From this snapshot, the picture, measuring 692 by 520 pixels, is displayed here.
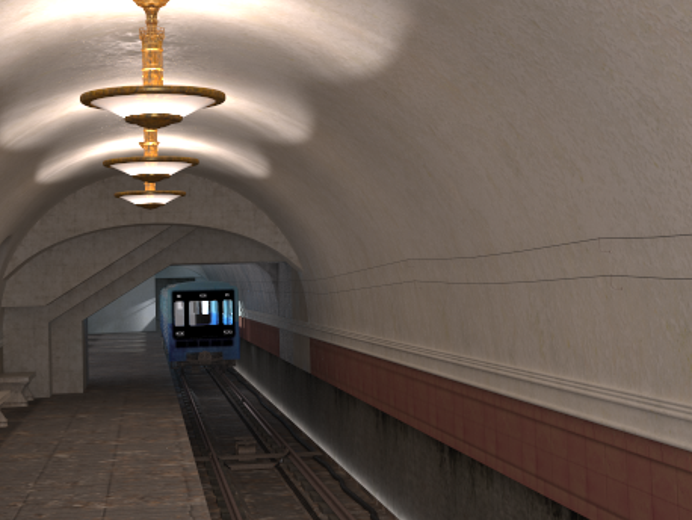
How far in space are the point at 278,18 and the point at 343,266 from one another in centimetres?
951

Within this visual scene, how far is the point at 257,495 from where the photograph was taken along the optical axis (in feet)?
65.5

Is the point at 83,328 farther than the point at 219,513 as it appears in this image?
Yes

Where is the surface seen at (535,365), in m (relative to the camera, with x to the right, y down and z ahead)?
(1.45, 0.80, 10.32)

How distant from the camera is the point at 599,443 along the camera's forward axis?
29.4ft

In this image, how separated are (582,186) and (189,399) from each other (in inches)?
1064

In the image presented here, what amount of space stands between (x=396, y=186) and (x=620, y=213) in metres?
5.28

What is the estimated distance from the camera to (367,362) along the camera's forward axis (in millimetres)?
18258

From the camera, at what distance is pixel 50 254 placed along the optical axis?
24.1 m

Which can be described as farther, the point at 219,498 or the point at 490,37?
the point at 219,498

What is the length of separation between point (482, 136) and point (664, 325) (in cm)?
227

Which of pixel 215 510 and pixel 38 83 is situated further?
pixel 215 510

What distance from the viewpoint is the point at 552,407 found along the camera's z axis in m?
9.85

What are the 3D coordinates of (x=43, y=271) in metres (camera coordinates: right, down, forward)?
(-5.45, 0.20, 24.08)

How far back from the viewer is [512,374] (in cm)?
1091

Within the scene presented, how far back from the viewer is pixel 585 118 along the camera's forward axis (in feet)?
24.3

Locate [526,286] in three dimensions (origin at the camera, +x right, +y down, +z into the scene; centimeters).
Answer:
(137, 20, 1020)

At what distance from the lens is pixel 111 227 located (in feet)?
77.1

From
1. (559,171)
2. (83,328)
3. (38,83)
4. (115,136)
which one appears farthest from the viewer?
(83,328)

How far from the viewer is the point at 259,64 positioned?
1163cm

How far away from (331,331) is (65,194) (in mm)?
5206

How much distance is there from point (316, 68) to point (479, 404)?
343 cm

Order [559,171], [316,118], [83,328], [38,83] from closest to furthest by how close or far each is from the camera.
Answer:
[559,171] → [38,83] → [316,118] → [83,328]
